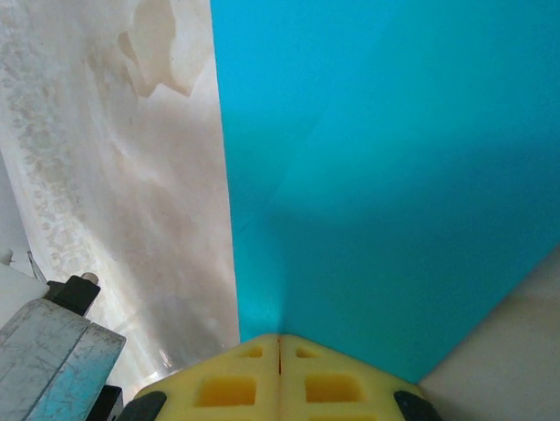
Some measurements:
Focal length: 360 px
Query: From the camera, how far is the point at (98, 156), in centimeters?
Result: Somewhere near 17.1 cm.
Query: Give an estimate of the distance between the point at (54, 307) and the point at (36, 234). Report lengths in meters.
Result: Roughly 0.436 m.
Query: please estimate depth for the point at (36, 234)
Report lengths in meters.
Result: Its depth is about 0.436 m.
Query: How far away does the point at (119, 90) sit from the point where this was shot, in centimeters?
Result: It's 13.0 cm away.
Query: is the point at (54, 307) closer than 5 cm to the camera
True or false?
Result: false
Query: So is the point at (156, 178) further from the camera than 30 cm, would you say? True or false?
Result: false
